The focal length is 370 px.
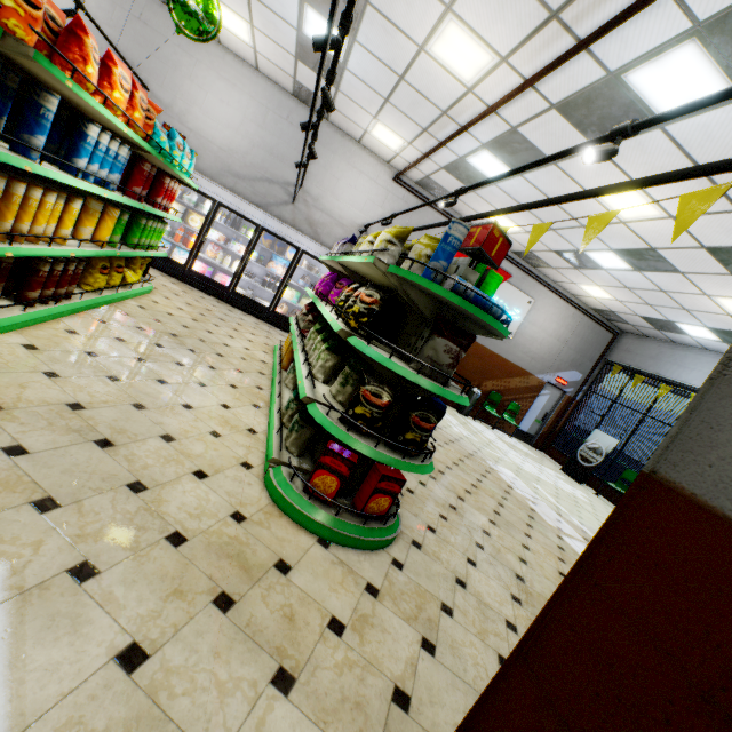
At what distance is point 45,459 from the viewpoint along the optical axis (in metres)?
2.02

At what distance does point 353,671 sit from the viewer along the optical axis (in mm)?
1798

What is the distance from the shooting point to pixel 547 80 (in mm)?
4461

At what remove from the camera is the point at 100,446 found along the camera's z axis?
2322mm

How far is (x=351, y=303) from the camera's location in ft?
10.6

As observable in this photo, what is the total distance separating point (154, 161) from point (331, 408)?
4.48 m

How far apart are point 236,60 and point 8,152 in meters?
8.21

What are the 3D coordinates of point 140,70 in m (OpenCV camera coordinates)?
(-4.87, -6.38, 7.90)

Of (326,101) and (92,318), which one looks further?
(92,318)

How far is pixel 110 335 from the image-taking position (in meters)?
3.88

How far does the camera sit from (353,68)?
630 cm

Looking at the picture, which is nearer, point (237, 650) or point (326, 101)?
point (237, 650)

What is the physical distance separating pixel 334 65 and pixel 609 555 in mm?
4110

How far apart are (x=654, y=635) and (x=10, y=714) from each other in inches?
71.1

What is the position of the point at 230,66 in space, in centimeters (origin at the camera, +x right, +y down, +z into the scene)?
(-304, -672, 822)

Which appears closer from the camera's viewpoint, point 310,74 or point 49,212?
point 49,212

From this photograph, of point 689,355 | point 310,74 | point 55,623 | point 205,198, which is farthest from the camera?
point 689,355

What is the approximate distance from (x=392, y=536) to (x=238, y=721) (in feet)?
5.46

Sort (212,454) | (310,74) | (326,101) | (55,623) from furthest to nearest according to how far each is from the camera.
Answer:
(310,74)
(326,101)
(212,454)
(55,623)

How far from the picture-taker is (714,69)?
3.38 metres

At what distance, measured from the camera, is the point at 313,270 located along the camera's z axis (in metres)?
9.04

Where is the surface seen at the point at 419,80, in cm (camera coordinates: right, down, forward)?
(83, -446, 571)

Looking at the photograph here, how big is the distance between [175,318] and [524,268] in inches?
383
